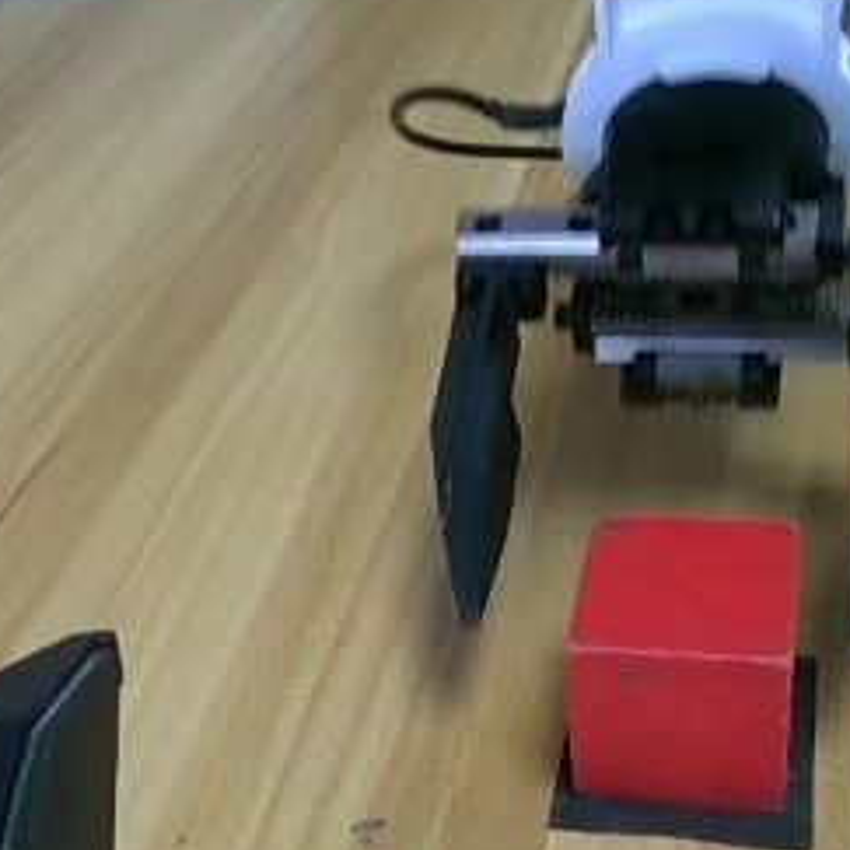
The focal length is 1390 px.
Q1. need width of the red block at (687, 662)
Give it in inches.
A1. 1.5 in

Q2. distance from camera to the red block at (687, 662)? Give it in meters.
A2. 0.242 m

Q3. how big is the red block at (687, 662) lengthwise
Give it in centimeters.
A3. 5.5 cm

